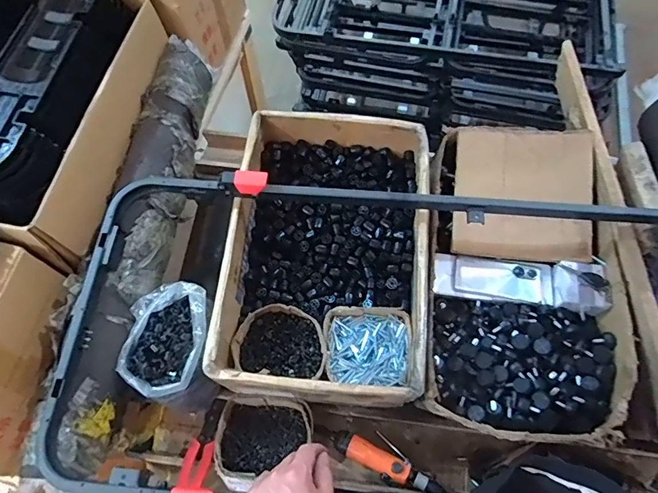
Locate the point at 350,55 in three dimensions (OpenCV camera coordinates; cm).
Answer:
(6.9, -61.8, 146.1)

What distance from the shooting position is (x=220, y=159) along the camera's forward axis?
1128 mm

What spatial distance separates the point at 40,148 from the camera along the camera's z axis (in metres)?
0.736

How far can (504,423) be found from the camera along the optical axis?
2.395 feet

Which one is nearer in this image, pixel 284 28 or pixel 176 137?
pixel 176 137

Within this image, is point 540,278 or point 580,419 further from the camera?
point 540,278

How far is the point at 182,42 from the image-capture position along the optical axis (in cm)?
96.6

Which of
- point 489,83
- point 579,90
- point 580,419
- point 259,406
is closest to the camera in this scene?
point 580,419

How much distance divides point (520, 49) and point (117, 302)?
175.9 cm

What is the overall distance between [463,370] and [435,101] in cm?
102.8

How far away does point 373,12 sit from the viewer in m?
1.785

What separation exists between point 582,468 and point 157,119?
1.001 metres

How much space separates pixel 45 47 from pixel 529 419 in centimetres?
104.6

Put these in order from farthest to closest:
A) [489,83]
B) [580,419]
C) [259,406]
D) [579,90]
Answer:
[489,83] → [579,90] → [259,406] → [580,419]

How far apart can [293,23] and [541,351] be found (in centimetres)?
125.8

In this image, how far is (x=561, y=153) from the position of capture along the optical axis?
0.867 m

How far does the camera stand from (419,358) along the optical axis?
2.309 ft

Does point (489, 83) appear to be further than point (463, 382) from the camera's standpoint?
Yes

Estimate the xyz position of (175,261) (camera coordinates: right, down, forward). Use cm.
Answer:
(-35.0, 3.5, 103.0)

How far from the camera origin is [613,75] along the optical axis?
1314mm

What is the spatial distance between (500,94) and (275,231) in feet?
3.058

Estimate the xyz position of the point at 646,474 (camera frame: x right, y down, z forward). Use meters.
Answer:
(0.580, 0.416, 0.824)

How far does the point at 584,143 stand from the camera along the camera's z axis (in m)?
0.868
